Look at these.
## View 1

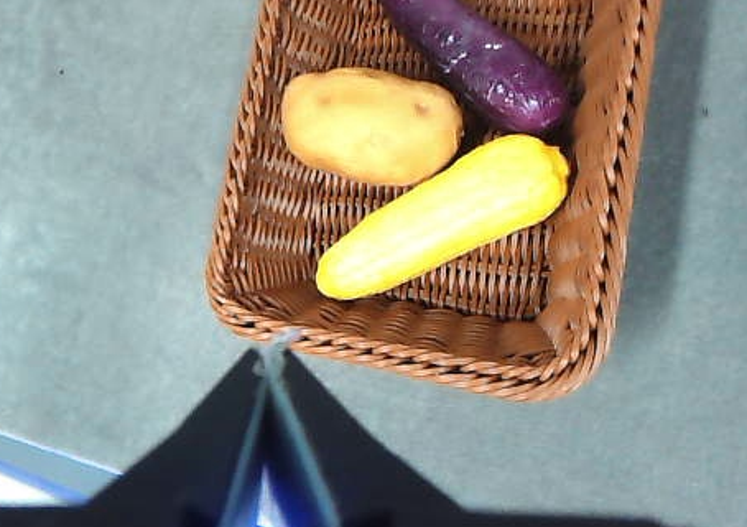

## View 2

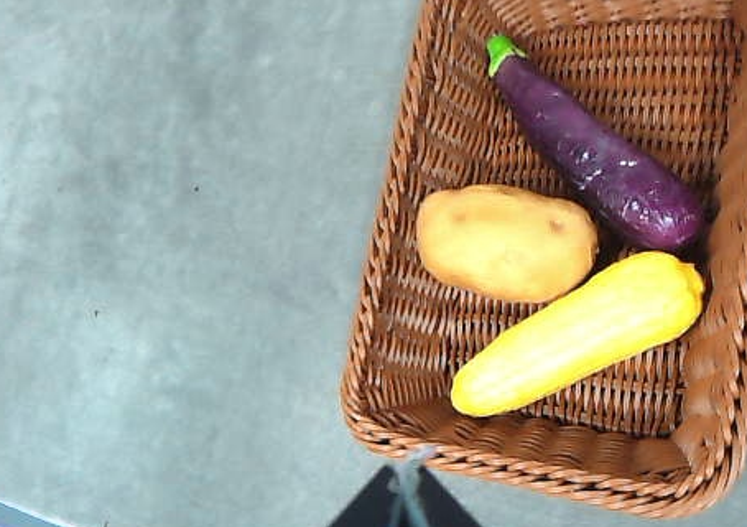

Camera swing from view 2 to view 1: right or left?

right

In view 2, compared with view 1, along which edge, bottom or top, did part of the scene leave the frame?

bottom

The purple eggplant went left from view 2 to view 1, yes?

yes

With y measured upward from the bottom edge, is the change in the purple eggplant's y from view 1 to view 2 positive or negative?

negative

